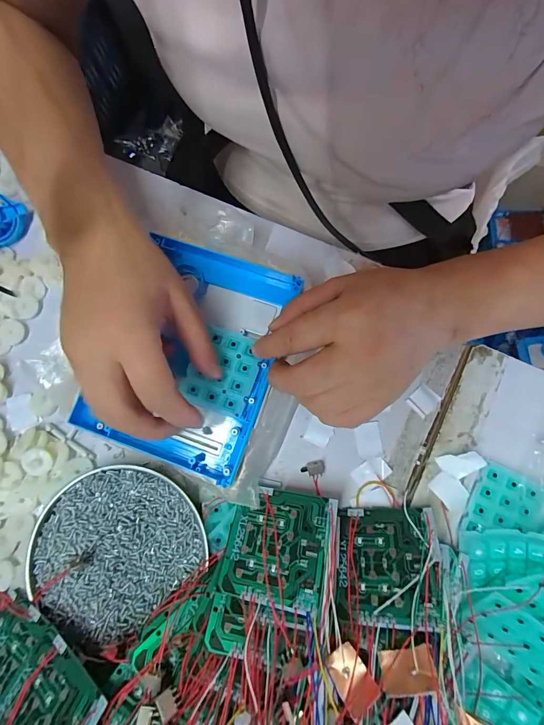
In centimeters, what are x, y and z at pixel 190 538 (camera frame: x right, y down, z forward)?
(-6.3, 13.6, 26.0)

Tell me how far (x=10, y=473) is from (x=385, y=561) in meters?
0.30

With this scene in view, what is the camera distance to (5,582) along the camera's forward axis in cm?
26.8

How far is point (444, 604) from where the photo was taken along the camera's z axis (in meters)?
0.21

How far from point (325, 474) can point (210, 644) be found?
136 mm

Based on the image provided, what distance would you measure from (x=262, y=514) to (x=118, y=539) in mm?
111

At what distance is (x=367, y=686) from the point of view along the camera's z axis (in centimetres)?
19.4

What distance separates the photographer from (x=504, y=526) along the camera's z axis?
24.8 centimetres

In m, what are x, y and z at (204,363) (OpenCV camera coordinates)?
(-0.045, 0.001, 0.225)

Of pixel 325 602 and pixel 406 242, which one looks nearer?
pixel 325 602

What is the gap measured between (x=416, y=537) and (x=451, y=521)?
0.126 ft

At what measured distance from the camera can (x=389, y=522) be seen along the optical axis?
0.25 m

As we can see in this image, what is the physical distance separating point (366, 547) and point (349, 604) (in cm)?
3.8

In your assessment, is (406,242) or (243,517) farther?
(406,242)

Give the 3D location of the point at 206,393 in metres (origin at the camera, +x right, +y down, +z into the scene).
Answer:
(-0.048, 0.023, 0.248)

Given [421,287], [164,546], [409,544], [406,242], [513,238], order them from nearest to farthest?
1. [421,287]
2. [409,544]
3. [164,546]
4. [406,242]
5. [513,238]

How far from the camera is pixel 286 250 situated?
1.024ft

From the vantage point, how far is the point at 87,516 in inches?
9.95

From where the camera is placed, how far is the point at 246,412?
251mm

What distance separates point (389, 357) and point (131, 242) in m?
0.17

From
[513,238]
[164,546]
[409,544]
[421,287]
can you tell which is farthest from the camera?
[513,238]

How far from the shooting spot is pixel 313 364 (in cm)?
20.0

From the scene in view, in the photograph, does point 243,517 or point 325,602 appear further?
point 243,517
